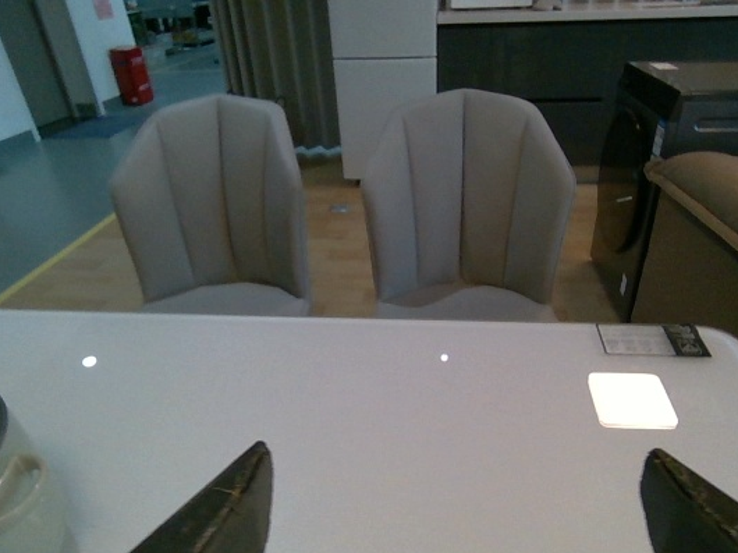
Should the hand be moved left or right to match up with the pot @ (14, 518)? left
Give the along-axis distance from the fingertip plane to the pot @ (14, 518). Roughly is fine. about 18 centimeters
